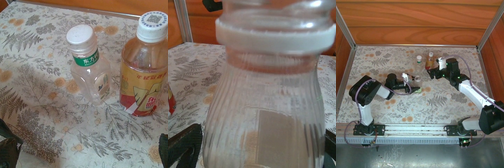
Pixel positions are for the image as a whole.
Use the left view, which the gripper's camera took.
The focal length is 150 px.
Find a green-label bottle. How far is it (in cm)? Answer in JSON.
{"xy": [90, 73], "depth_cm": 23.5}
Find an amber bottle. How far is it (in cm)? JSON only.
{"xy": [147, 73], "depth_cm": 17.4}
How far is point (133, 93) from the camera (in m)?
0.223
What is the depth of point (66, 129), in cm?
30.6
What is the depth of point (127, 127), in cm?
28.2
